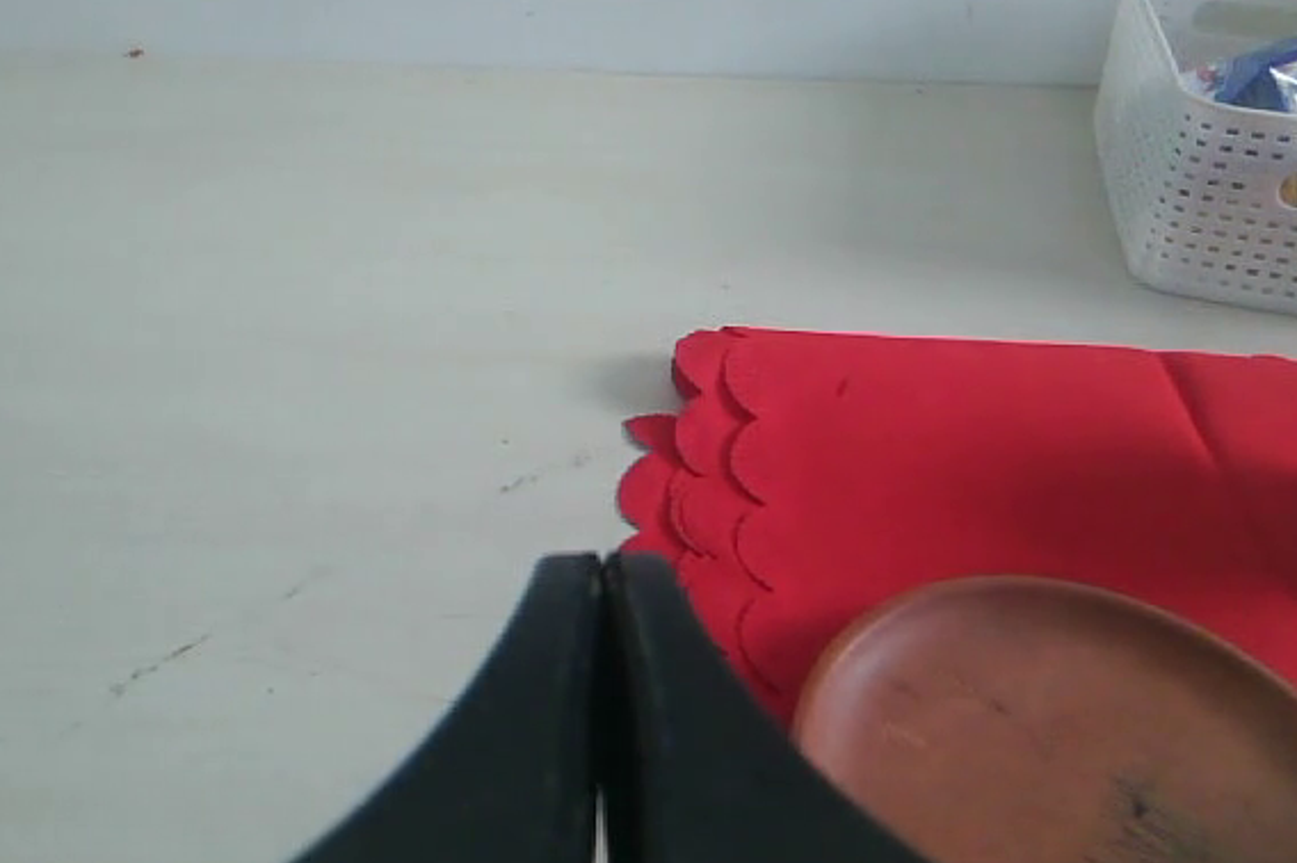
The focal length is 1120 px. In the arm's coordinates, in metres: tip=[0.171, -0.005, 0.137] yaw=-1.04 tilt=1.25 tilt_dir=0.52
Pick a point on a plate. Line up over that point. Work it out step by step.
Plate: pixel (1062, 754)
Going straight down, the gripper lands: below the picture
Error right in the picture ≈ 0.121 m
Error up in the picture ≈ 0.082 m
Picture right, in the arm's axes = (cos(yaw), sin(yaw)) = (cos(-1.04), sin(-1.04)) = (0.506, -0.862)
Picture up, in the arm's axes = (-sin(yaw), cos(yaw)) = (0.862, 0.506)
Move = error right × picture right + error up × picture up = 0.121 × (0.506, -0.862) + 0.082 × (0.862, 0.506) = (0.132, -0.063) m
New position = tip + move = (0.171, -0.005) + (0.132, -0.063) = (0.303, -0.068) m
Length of the move = √(0.132² + (-0.063)²) = 0.146 m
Lined up before moving (within 0.02 m)? 0.146 ≥ 0.02, so no
